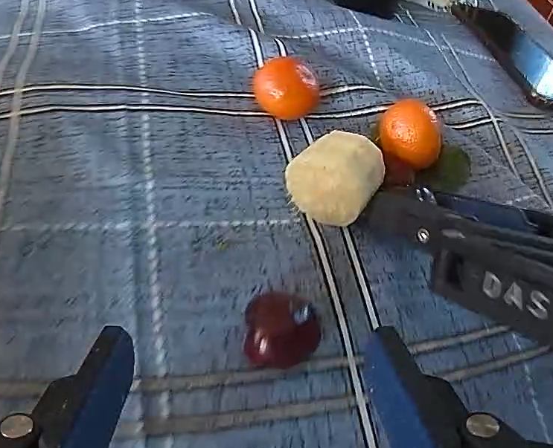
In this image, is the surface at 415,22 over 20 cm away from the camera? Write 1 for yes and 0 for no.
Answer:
1
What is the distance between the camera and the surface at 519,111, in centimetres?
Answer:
30.7 cm.
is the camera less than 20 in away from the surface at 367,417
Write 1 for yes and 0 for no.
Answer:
1
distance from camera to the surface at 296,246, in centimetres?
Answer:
Estimated at 19.7 cm.
